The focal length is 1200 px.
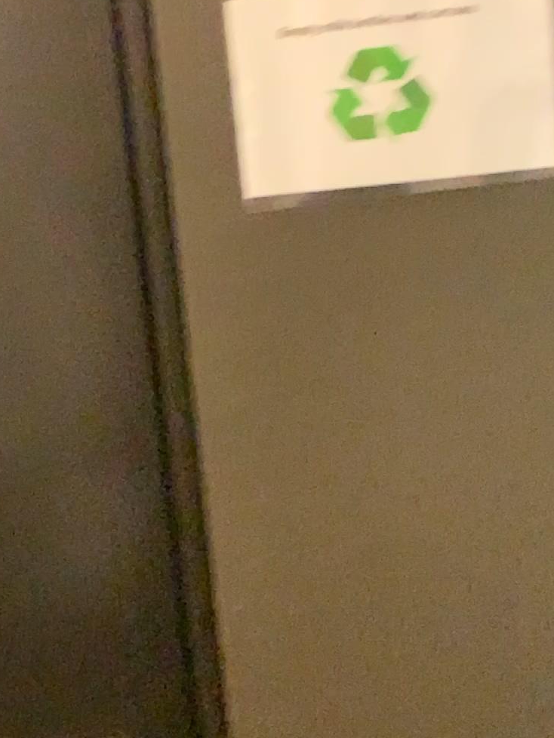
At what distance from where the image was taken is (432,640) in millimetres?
888

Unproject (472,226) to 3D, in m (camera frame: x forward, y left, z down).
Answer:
(0.82, -0.13, -0.10)

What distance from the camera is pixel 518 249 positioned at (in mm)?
824

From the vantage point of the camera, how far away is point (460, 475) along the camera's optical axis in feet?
2.82

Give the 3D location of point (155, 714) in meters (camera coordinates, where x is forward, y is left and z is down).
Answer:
(0.90, 0.09, 0.25)

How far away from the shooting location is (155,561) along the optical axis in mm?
880

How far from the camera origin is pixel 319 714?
90 cm

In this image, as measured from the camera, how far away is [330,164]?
2.65 ft

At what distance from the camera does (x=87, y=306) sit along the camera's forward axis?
2.73ft

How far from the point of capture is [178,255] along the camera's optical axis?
2.72 ft

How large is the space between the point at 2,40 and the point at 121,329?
8.5 inches

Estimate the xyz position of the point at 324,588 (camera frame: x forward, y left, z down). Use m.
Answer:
(0.88, -0.03, 0.15)

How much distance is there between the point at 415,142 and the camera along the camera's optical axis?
0.81 m
